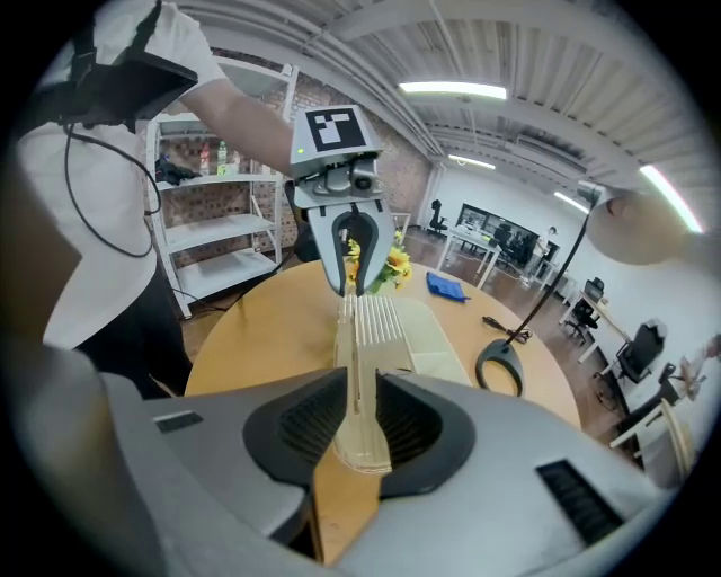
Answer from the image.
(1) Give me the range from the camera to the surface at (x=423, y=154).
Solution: 14.0 ft
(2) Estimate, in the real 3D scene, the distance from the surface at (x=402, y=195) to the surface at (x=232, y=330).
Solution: 16.6 ft
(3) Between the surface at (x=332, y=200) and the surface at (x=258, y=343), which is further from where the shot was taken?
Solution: The surface at (x=258, y=343)
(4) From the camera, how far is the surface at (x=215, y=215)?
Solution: 4.7 ft
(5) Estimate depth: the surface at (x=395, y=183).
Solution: 12.8 ft
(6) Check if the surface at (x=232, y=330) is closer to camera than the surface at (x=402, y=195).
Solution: Yes
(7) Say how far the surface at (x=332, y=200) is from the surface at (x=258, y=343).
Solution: 0.9 ft
